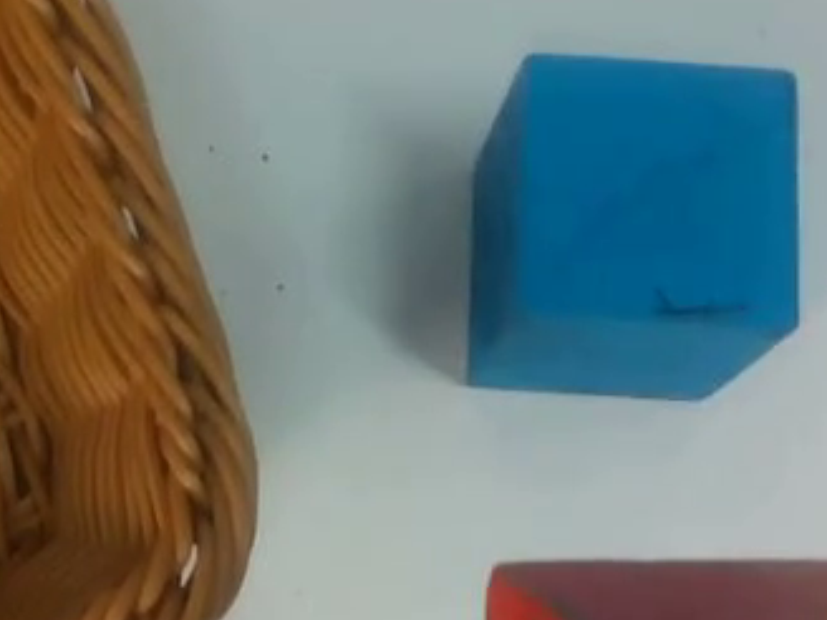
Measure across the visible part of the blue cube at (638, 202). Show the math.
Actual size: about 6.4 cm
Endpoints: (631, 393), (644, 61)
Size in pixels = sqrt((644 - 631)^2 + (393 - 61)^2) = 332 px
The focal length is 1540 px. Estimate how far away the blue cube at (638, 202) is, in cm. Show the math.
Distance from the camera = focal length * actual size / size in pixels = 1540 * 6.4 / 332 = 29.7 cm
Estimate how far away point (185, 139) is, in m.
0.32
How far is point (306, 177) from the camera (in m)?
0.32
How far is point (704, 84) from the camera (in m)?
0.28
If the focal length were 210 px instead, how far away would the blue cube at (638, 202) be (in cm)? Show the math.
Distance from the camera = focal length * actual size / size in pixels = 210 * 6.4 / 332 = 4.0 cm
